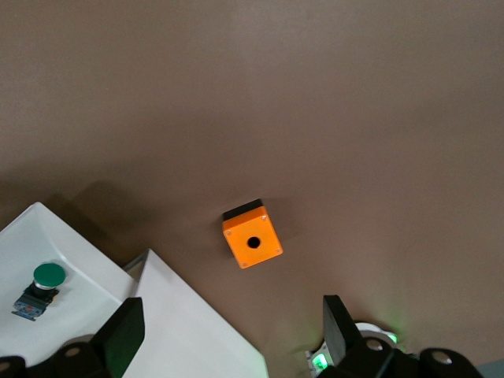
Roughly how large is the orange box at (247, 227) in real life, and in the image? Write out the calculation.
Real size ~ 9.6 cm
Edges: (239, 207), (261, 261)
Size in the image = sqrt((261 - 239)**2 + (261 - 207)**2) = 58 px
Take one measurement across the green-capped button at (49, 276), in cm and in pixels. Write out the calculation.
Real size ~ 3.5 cm
Edges: (49, 263), (49, 287)
Size in the image = 287 - 263 = 24 px
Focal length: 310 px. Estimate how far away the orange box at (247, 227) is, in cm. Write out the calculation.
Distance from the camera = focal length * real size / size in the image = 310 * 9.6 / 58 = 51.3 cm
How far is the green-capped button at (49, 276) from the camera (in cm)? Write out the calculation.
Distance from the camera = focal length * real size / size in the image = 310 * 3.5 / 24 = 45.2 cm
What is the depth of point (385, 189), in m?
0.544
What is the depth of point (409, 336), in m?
0.696
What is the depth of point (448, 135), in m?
0.518
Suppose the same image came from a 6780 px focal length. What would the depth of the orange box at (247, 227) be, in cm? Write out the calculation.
Distance from the camera = focal length * real size / size in the image = 6780 * 9.6 / 58 = 1122.2 cm
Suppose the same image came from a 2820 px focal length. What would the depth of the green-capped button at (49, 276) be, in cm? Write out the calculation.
Distance from the camera = focal length * real size / size in the image = 2820 * 3.5 / 24 = 411.2 cm
